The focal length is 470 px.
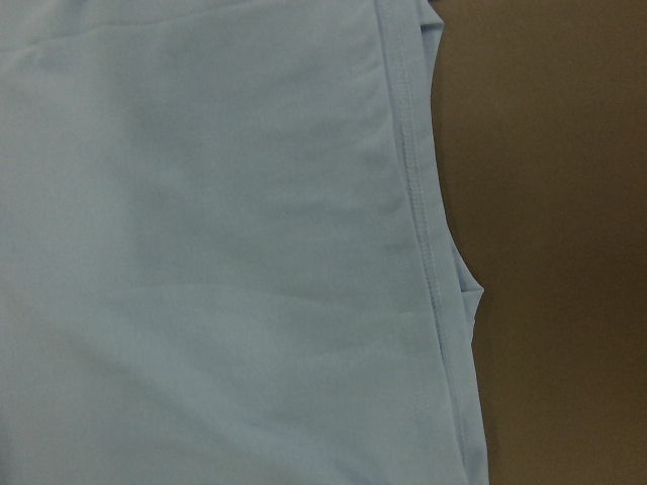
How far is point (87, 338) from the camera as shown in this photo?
306 millimetres

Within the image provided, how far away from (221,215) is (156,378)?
0.368 feet

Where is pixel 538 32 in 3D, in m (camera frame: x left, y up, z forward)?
(-0.123, 0.120, 0.269)

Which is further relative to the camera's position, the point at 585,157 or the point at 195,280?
the point at 195,280

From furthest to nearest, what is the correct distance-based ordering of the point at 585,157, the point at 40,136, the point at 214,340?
the point at 40,136
the point at 214,340
the point at 585,157

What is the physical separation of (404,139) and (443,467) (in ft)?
0.633

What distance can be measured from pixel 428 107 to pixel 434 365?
152 mm

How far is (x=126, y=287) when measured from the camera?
0.994ft

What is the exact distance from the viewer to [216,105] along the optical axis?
0.968 feet

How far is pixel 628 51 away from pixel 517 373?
0.193 meters

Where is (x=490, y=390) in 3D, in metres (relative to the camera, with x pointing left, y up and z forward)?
(-0.096, -0.086, 0.270)

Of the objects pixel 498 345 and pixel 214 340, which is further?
pixel 214 340

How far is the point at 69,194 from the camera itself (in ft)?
1.018

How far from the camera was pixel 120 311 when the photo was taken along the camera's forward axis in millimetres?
303

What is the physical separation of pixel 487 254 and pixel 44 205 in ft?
0.942

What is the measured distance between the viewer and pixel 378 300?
0.280 m

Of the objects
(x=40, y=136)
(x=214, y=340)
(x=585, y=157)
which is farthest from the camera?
(x=40, y=136)

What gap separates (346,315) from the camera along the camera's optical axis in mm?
282

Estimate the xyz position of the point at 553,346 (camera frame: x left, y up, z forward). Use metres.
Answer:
(-0.130, -0.060, 0.265)

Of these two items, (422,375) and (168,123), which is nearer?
(422,375)

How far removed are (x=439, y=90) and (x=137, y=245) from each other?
0.693ft

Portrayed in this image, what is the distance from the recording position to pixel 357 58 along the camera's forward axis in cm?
28.3

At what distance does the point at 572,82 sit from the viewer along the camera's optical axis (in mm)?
266
